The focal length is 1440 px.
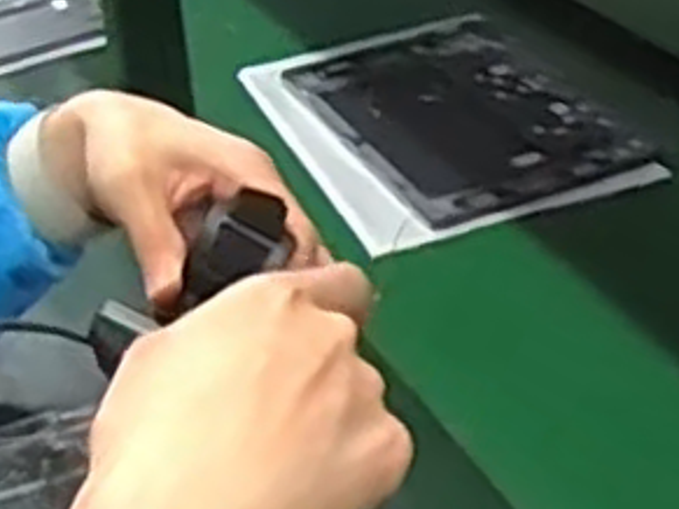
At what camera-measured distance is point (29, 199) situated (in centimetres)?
65.0

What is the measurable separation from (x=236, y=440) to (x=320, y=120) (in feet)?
1.917

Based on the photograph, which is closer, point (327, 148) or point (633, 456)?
point (633, 456)

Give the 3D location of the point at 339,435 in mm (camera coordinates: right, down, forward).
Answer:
(0, 54, 436)

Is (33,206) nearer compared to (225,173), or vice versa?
(225,173)

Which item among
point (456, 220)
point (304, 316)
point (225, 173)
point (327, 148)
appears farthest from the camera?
point (327, 148)

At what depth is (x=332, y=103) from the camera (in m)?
0.998

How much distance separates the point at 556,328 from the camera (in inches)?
29.48

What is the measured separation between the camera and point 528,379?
0.731 metres

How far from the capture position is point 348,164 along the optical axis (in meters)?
0.918

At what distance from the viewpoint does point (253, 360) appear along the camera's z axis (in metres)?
0.438

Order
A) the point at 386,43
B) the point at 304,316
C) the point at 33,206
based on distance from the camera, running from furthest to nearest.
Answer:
the point at 386,43 → the point at 33,206 → the point at 304,316

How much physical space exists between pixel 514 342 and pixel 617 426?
70 mm

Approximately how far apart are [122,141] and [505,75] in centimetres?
48.1

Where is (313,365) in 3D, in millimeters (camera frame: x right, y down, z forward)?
(-8, 34, 443)

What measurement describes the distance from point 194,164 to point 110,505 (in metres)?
0.222

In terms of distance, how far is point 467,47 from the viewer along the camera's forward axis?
1.067 metres

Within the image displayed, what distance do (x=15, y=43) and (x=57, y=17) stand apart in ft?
0.144

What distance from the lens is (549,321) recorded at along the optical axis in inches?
29.61

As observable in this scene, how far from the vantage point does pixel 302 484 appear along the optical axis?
41.9 cm

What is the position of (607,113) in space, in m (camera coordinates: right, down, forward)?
(0.179, -0.094, 0.956)

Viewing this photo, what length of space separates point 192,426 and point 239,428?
0.014 metres

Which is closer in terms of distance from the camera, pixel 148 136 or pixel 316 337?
pixel 316 337
